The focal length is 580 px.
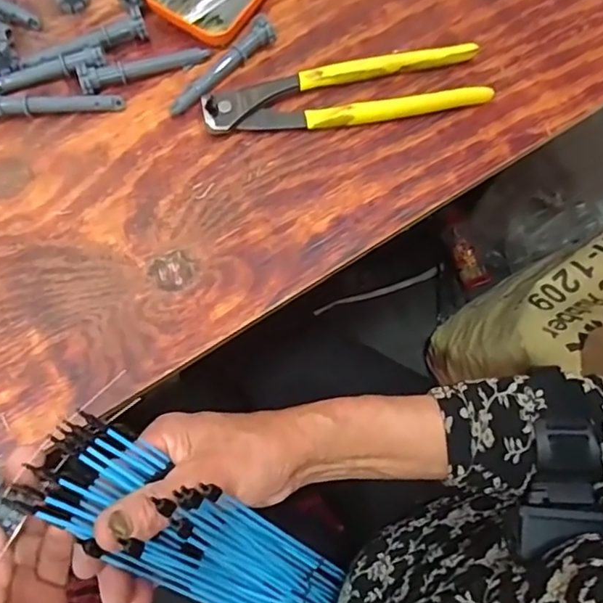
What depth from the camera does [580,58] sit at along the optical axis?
1.457 feet

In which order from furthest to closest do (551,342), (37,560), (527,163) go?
(527,163) → (551,342) → (37,560)

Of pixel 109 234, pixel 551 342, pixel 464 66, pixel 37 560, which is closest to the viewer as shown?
pixel 37 560

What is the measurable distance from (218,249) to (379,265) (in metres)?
0.82

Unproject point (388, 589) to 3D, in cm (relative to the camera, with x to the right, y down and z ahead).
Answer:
(6.4, 21.2, 42.7)

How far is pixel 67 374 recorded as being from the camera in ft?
1.21

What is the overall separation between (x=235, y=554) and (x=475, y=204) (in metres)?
0.97

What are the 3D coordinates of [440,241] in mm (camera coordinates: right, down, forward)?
(283, -122, 1184)

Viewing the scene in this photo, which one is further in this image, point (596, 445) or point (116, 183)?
point (116, 183)

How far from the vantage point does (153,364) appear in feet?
1.22

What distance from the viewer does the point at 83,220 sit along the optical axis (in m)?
0.40

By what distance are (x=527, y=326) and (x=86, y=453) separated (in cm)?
65.0

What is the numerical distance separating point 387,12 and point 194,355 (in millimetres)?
304

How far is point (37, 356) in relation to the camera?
372mm

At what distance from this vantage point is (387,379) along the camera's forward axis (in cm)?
64.1

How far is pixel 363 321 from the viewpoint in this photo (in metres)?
1.19

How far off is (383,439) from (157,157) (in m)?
0.25

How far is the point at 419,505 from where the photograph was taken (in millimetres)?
511

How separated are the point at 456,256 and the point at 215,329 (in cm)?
89.5

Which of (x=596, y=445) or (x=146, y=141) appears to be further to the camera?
(x=146, y=141)

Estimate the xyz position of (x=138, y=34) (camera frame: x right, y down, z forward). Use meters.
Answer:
(-0.121, -0.199, 0.429)

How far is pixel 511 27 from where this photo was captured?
0.45 meters

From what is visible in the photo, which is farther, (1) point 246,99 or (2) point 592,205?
(2) point 592,205
